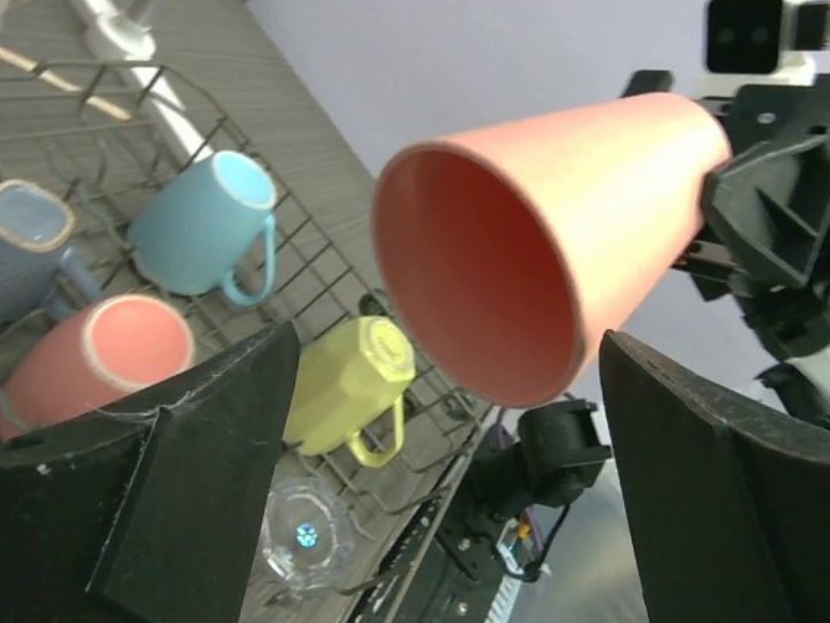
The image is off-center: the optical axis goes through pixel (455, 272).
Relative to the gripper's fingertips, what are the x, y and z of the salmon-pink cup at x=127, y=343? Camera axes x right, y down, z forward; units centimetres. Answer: -16.7, 2.0, 14.5
